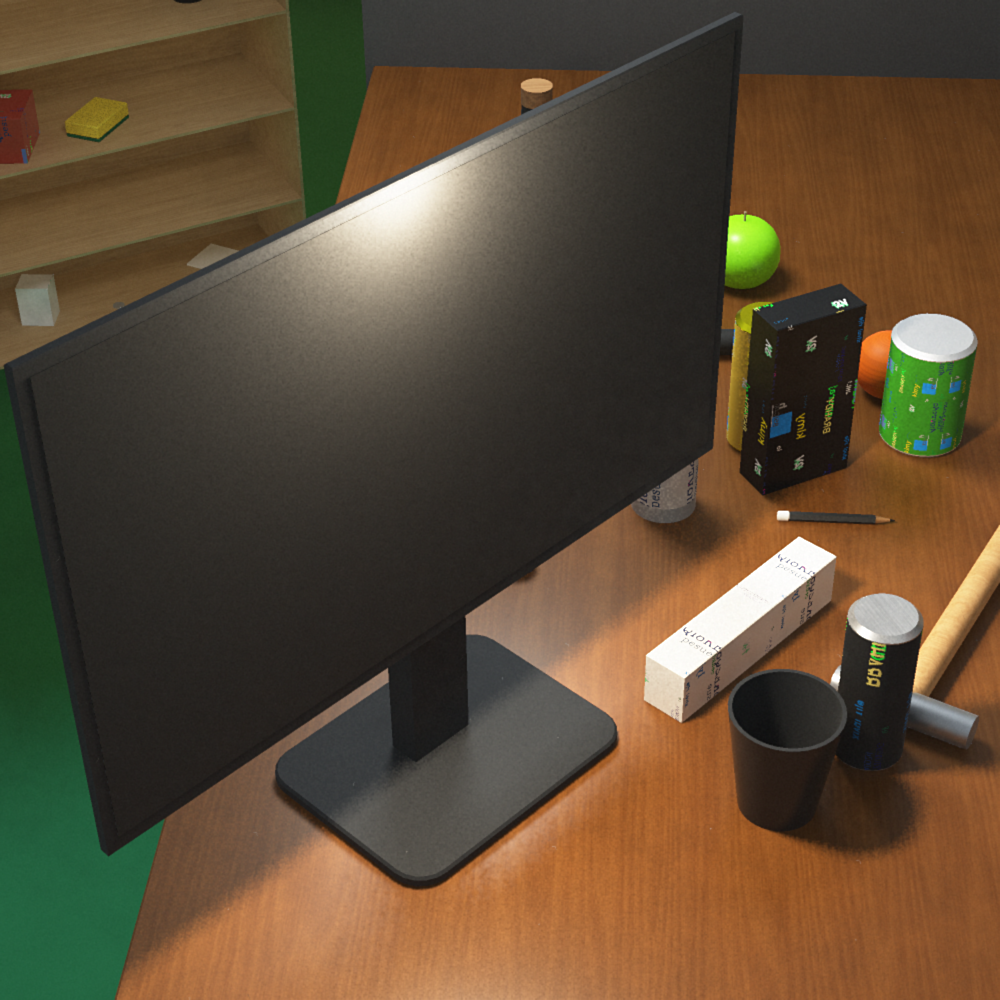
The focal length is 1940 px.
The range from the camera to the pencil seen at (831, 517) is 166 centimetres.
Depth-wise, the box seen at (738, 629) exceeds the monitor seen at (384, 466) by 25 centimetres.
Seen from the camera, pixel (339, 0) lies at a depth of 462 centimetres.
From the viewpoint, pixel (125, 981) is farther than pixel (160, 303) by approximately 25 centimetres.
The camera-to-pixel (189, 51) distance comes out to 351 centimetres.
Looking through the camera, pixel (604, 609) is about 158 centimetres away.
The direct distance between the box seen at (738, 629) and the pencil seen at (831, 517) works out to 22 centimetres.
